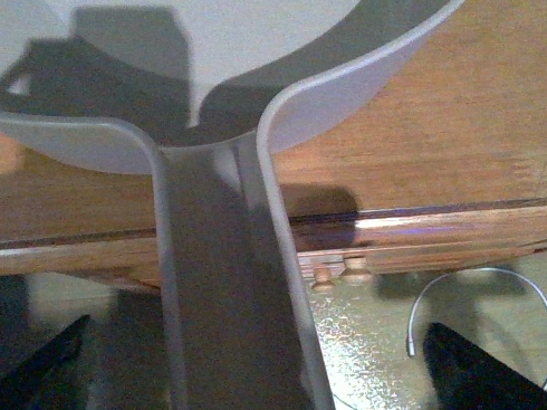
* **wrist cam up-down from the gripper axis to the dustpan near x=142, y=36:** 5.0 cm up
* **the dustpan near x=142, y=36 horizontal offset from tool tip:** 4.3 cm to the left
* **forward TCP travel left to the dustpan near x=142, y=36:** 13.4 cm
